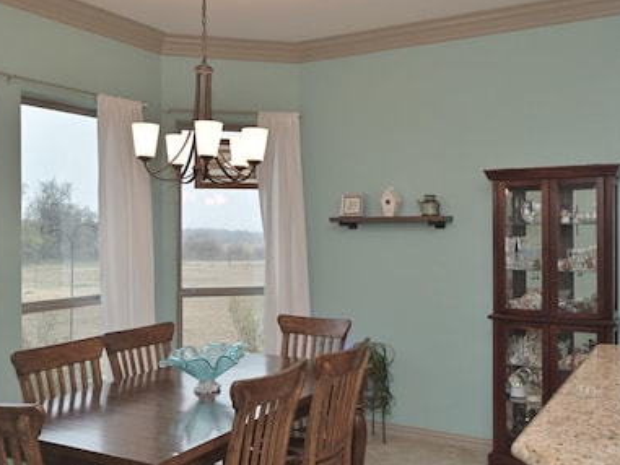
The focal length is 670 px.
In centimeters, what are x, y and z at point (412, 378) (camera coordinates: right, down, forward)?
(73, 104, 479)

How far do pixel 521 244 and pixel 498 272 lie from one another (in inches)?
8.8

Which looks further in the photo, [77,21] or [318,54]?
[318,54]

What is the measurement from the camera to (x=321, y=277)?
204 inches

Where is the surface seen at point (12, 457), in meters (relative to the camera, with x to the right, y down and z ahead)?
(-0.93, 0.70, 2.11)

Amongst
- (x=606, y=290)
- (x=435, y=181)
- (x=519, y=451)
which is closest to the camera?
(x=519, y=451)

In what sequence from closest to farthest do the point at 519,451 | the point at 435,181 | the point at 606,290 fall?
the point at 519,451, the point at 606,290, the point at 435,181

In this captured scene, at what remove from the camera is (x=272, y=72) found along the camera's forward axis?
521cm

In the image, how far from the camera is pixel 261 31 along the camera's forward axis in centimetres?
488

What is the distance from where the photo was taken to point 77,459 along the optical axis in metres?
2.31

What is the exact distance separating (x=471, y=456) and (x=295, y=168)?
2.38m

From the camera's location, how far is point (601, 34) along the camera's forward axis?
4164 millimetres

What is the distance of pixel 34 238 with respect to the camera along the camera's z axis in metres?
4.19

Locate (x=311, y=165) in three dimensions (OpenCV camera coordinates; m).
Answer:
(0.01, -0.52, 5.23)

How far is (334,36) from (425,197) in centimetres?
140

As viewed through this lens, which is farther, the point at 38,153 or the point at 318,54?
the point at 318,54

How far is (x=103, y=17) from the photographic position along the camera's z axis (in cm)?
448

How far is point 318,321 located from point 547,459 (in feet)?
9.00

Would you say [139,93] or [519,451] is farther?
[139,93]

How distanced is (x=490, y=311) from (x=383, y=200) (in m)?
1.08

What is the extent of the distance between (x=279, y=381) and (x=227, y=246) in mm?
2812

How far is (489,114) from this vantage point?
4526mm

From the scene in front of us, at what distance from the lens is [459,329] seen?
461 cm
